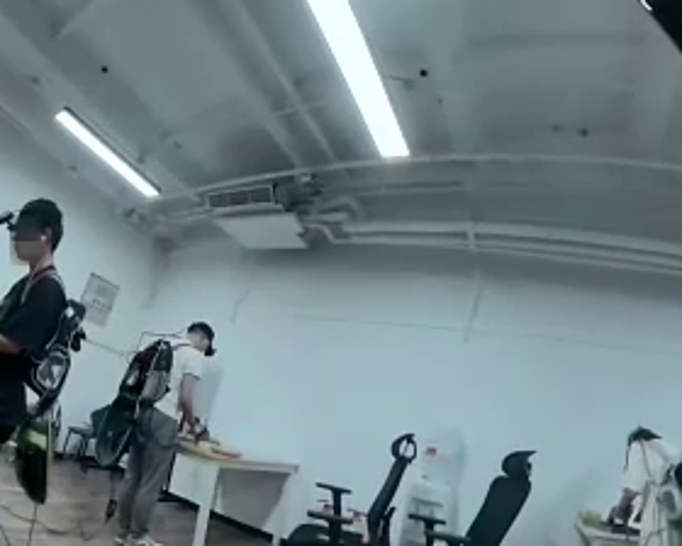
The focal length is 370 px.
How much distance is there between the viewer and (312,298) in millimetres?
3687

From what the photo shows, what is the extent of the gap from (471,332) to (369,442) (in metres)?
1.223

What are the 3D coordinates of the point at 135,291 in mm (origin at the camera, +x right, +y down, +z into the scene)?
(-2646, 125, 4804)

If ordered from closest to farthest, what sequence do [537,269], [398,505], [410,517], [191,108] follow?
[410,517]
[398,505]
[537,269]
[191,108]

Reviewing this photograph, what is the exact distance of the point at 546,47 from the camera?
218.1 centimetres

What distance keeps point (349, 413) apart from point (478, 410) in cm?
107.8

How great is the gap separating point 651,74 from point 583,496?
3.031 meters

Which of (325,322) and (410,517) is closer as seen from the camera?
(410,517)

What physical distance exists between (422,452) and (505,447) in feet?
2.058

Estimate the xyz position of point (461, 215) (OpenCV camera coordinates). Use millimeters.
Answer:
(1082, -565, 3373)

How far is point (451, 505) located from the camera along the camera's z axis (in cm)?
214.2

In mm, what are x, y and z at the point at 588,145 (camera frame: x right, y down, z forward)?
(1911, -1181, 2637)

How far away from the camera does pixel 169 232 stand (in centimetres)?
506.5

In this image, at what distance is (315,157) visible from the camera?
352.4 cm

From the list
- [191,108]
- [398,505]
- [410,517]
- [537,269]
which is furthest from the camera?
[191,108]

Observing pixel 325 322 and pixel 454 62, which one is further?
pixel 325 322

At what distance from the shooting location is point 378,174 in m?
3.457

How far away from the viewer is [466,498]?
7.076ft

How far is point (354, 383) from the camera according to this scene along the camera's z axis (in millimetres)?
3030

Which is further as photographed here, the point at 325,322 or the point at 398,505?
the point at 325,322

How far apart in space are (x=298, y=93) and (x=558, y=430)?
3246mm

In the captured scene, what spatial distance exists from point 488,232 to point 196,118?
9.309ft

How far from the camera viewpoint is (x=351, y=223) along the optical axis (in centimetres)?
320.9
